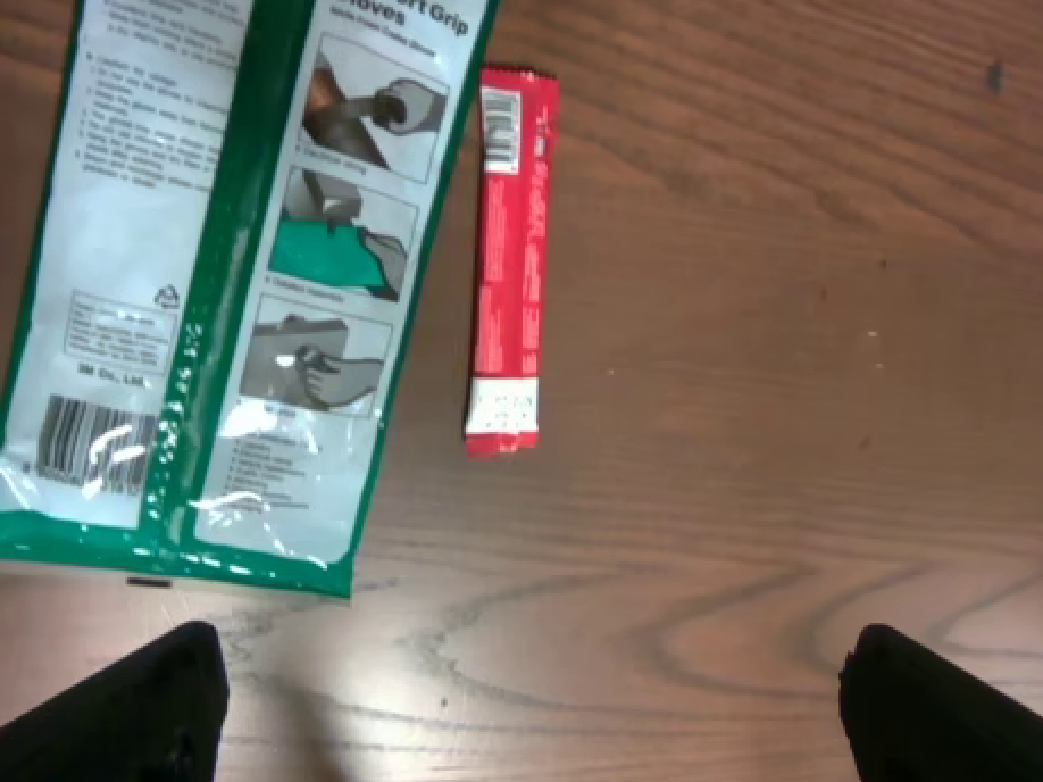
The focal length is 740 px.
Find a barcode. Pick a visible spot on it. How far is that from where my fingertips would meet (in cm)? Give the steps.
Where the fingertips would meet: pixel (521, 665), depth ≈ 9.5 cm
Barcode: pixel (96, 437), depth ≈ 26.4 cm
Forward = object depth - fingertip depth = 26.4 - 9.5 = 16.9 cm
Right of the fingertips ≈ -15.5 cm
Down from the fingertips ≈ -2.2 cm
Total distance = sqrt(forward^2 + right^2 + down^2) = sqrt(16.9^2 + (-15.5)^2 + (-2.2)^2) = 23.0 cm
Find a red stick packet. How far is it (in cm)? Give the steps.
Location: (519, 92)
Edge pixels: (504, 452), (520, 70)
Size in the image = sqrt((520 - 504)^2 + (452 - 70)^2) = 382 px
Physical size ≈ 15.6 cm
Distance = focal length * physical size / size in the image = 740 * 15.6 / 382 = 30.2 cm
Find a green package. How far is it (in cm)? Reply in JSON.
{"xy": [262, 114], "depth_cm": 25.9}
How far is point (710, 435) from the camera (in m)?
0.359
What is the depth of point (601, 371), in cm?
33.5
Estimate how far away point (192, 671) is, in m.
0.087
